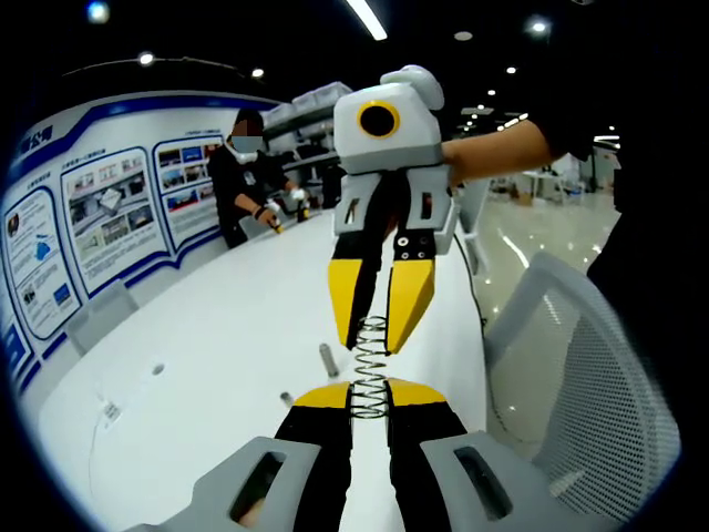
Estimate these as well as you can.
Which one is farther, camera-wise: the surface at (x=321, y=131) or the surface at (x=171, y=327)? Tell me briefly.
The surface at (x=321, y=131).

I'm trying to figure out if the surface at (x=305, y=228) or the surface at (x=332, y=378) is closer to the camera. Which? Tell me briefly.
The surface at (x=332, y=378), I think.

Relative to the camera, is the surface at (x=189, y=156) farther off than the surface at (x=442, y=253)? Return a boolean.
True

Distance, the surface at (x=171, y=327) to the surface at (x=362, y=91) (m)? Tell me briefly.
Around 0.718 m.

Guess how far the surface at (x=362, y=91) is from the lens. Give it in m. Tell me briefly.
0.121 m from the camera.

How far from the surface at (x=189, y=156) is the surface at (x=305, y=228) (m)? Tell me briefly.
Straight line: 1.786 m.

How far is the surface at (x=321, y=131) to the surface at (x=442, y=253) (m)? Tell me briefly.
Somewhere around 3.797 m.

